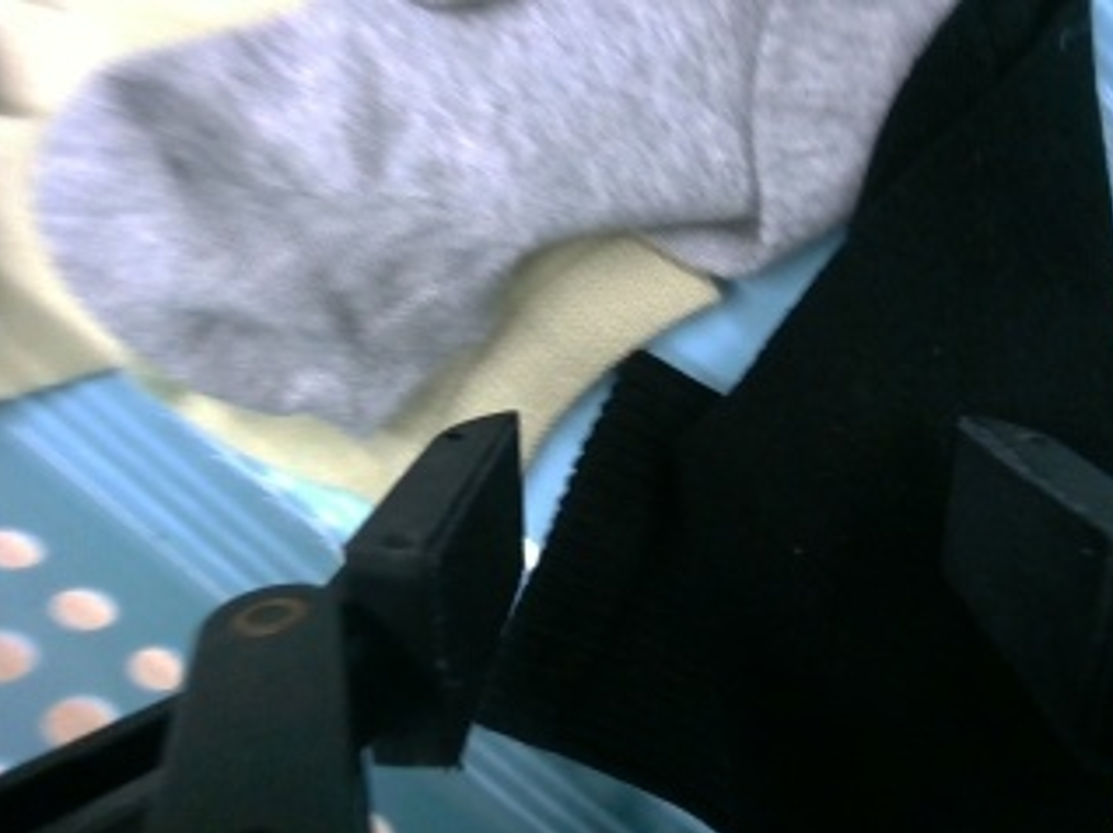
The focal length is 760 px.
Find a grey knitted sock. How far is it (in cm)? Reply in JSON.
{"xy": [397, 225], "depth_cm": 10.7}
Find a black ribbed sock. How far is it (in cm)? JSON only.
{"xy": [838, 593], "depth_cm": 11.4}
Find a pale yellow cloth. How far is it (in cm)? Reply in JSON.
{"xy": [582, 323], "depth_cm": 12.6}
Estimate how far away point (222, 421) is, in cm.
13.3
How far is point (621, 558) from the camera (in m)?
0.13
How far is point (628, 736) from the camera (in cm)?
13.9
